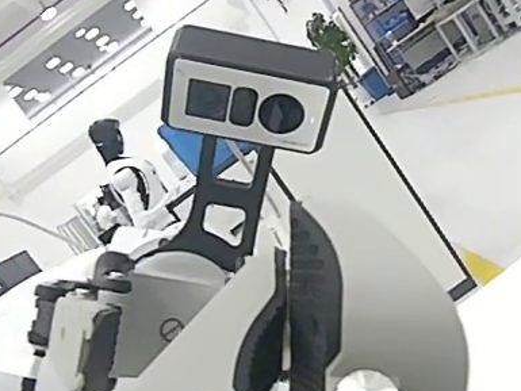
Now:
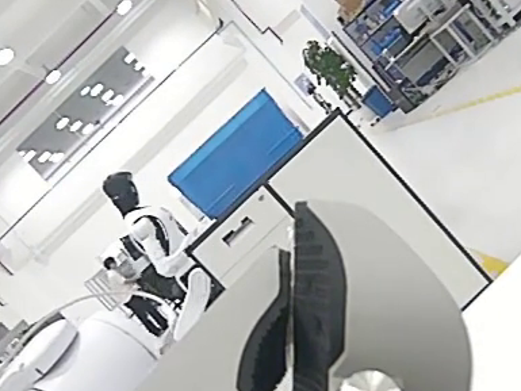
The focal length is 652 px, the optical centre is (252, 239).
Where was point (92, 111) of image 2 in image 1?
[85, 55]
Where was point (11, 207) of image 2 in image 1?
out of view
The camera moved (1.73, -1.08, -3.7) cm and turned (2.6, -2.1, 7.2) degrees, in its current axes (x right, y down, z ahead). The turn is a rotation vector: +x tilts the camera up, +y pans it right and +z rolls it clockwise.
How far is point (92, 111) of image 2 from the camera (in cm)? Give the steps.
Same point in image 1: (85, 55)
Lens distortion: small
Corrected for the turn = (85, 55) rotated by (-2.6, 2.1, -7.2) degrees = (92, 108)
Disparity in y = 108 − 111 = -3 px, too small to triangulate
Estimated depth ≈ 699.5 cm
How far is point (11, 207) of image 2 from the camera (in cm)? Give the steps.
Same point in image 1: out of view, so can't triangulate
Estimated depth ≈ 724.8 cm
